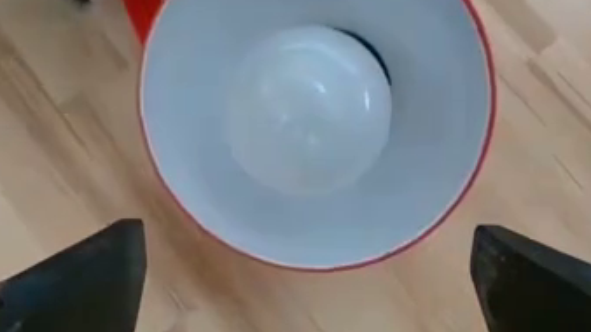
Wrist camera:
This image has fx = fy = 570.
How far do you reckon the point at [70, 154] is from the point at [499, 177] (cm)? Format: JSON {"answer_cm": 24.5}
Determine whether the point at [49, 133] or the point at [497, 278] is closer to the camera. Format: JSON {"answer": "point at [497, 278]"}
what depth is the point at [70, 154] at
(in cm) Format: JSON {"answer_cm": 27.4}
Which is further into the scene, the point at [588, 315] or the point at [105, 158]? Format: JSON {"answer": "point at [105, 158]"}
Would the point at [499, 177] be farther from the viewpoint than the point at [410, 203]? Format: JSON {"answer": true}
